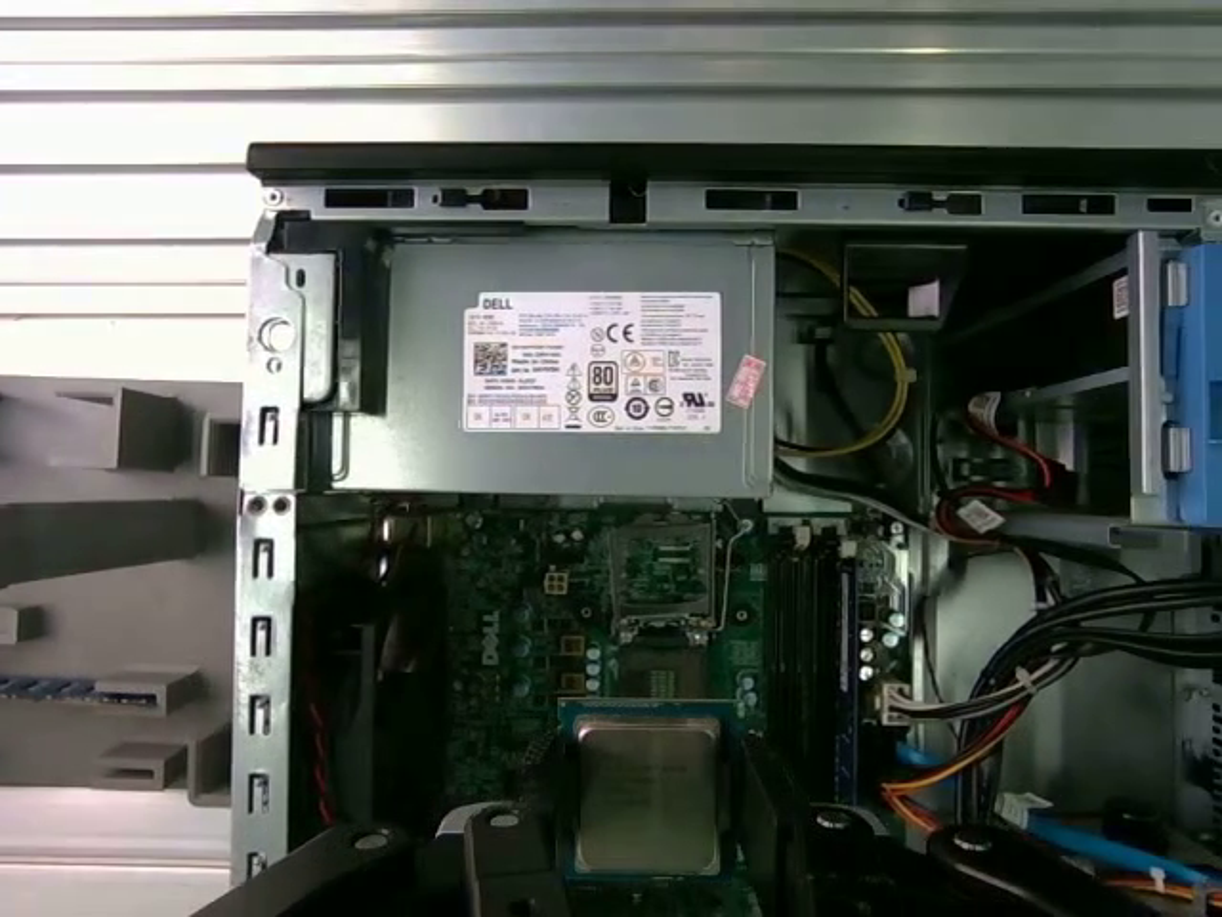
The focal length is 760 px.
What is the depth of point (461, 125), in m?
0.395
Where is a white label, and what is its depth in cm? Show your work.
Pixel: (558, 362)
Edge pixels: (464, 362), (718, 362)
Size in the image = 718 - 464 = 254 px
Physical size ≈ 7.7 cm
Distance from the camera = focal length · physical size / size in the image = 760 · 7.7 / 254 = 23.0 cm
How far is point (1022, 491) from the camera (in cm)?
29.7
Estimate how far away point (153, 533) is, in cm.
34.8
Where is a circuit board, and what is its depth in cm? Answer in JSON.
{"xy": [600, 602], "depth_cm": 36.7}
